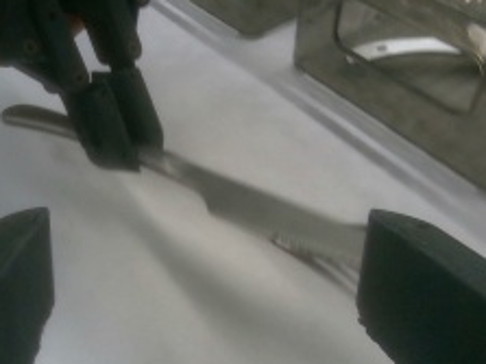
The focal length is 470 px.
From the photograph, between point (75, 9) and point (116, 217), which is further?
point (116, 217)

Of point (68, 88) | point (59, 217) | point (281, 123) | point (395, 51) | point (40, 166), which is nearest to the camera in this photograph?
point (68, 88)

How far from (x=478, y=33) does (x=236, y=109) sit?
0.408 ft

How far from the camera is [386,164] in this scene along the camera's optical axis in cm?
26.0

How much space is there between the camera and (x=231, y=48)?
33.1 centimetres

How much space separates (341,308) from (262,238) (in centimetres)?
4.6

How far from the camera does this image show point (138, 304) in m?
0.20

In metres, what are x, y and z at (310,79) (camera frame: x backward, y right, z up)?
(-0.309, 0.040, 0.063)

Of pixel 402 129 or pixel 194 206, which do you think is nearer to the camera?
pixel 194 206

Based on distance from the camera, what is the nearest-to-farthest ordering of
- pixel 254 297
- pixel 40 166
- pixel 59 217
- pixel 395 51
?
1. pixel 254 297
2. pixel 59 217
3. pixel 40 166
4. pixel 395 51

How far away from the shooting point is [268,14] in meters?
0.34

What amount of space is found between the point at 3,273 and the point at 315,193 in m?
0.19

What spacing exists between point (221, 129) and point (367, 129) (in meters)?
0.08

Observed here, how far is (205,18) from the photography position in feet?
1.18

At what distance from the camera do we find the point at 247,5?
322 mm

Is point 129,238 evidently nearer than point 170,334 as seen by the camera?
No

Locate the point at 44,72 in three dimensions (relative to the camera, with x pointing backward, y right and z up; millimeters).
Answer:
(-169, -74, 41)

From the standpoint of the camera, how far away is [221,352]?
18.5cm

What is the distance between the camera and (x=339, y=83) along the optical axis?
11.41 inches

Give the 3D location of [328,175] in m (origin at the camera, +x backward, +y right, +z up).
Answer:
(-0.253, 0.042, 0.003)

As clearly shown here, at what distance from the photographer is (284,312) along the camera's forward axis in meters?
0.20

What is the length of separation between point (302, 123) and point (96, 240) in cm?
13.4

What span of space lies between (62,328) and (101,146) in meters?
0.08
